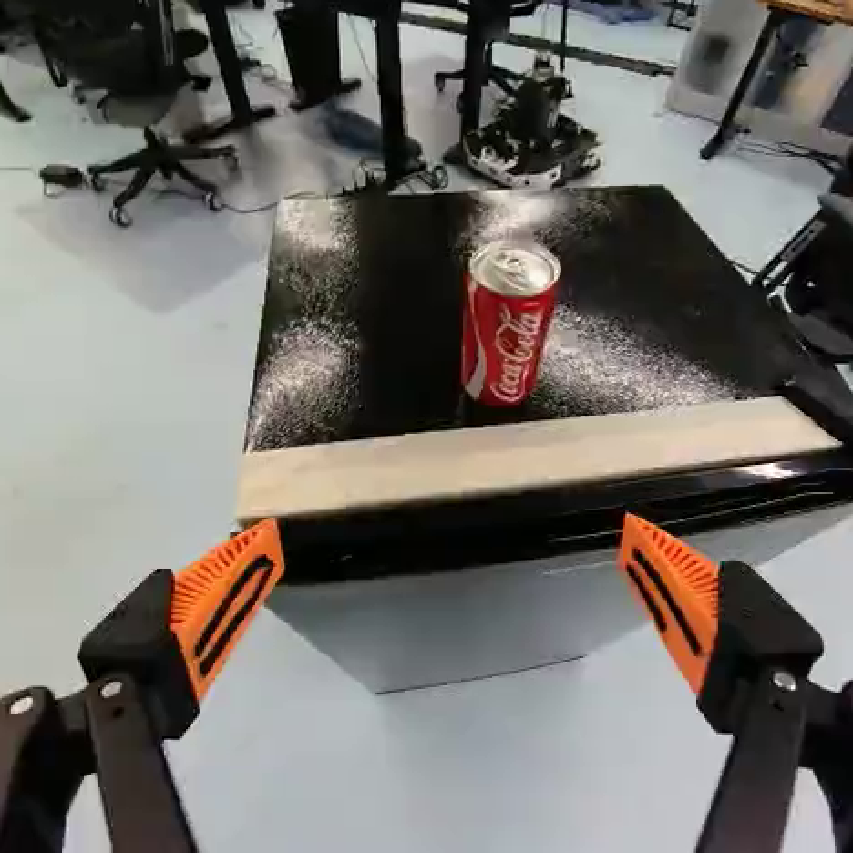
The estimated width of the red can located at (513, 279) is 5.4 cm.
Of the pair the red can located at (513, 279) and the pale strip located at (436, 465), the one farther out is the pale strip.
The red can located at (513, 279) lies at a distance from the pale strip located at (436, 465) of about 12.6 cm.
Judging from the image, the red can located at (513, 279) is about 11.0 cm long.
